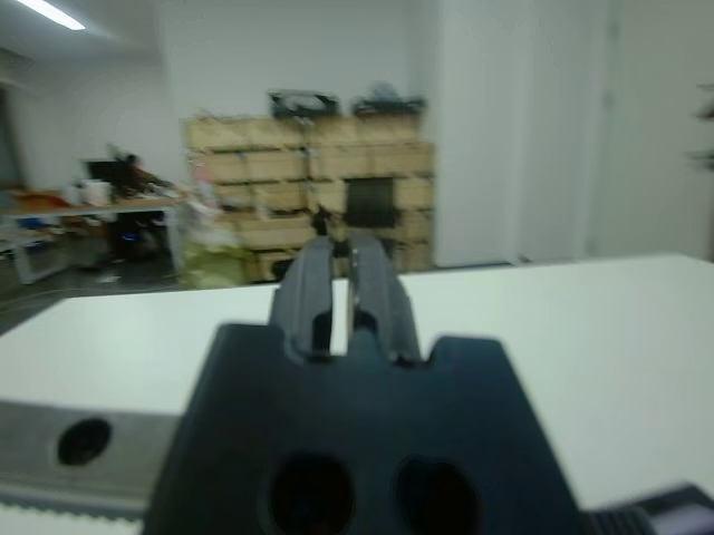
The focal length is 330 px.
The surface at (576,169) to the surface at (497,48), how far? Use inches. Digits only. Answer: 42.7
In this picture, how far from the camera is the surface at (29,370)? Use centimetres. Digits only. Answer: 42.5
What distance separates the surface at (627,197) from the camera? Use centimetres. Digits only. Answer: 219.1
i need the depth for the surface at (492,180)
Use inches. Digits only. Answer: 101.3
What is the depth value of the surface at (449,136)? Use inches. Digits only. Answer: 99.5
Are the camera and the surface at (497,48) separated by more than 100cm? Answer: yes
